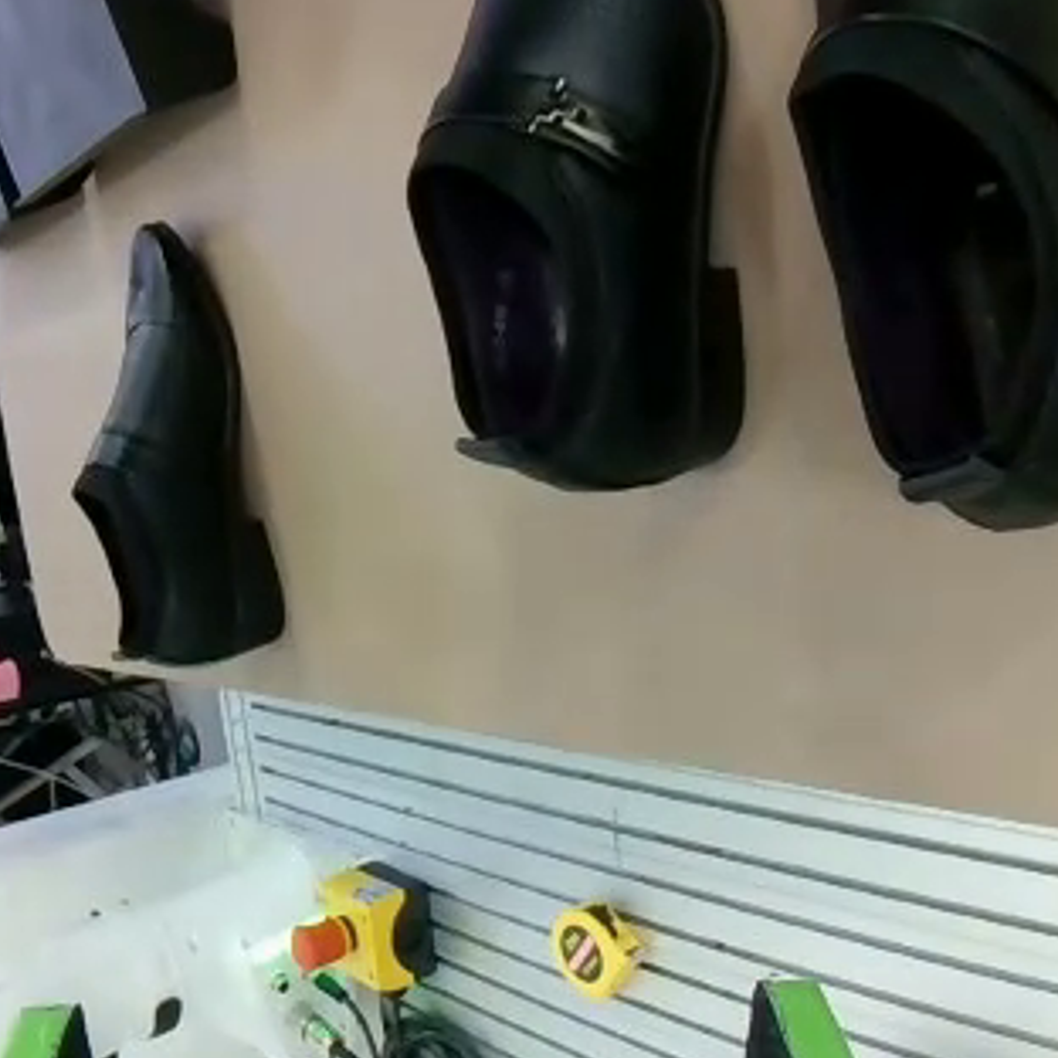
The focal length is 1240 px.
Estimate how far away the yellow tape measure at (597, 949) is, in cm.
80.3
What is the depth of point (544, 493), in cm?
53.6
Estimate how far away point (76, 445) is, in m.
0.958
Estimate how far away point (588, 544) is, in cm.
51.9
